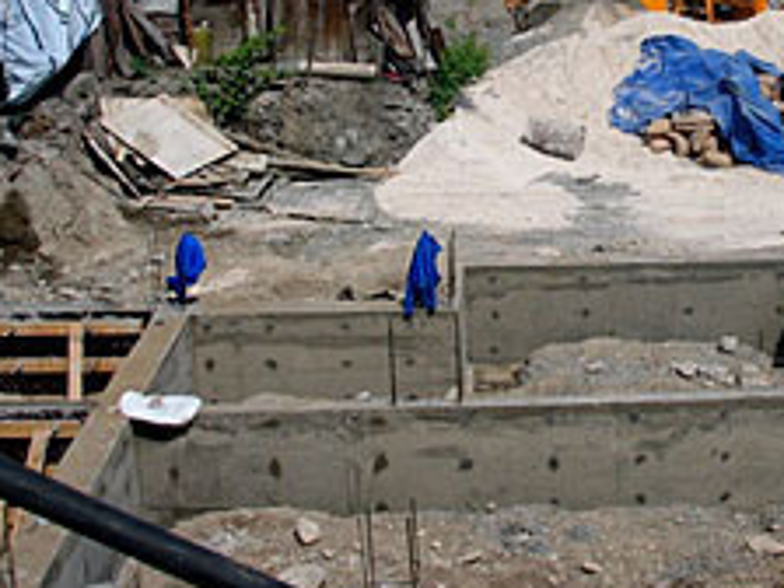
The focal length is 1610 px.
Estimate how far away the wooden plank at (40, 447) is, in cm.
1053.1
